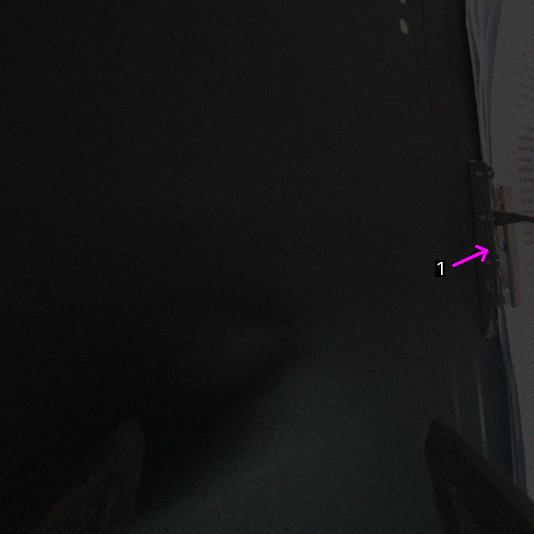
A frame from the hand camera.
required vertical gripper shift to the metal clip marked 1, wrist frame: 0.6 inches up
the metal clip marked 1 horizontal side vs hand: right
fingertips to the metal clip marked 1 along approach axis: 4.0 inches
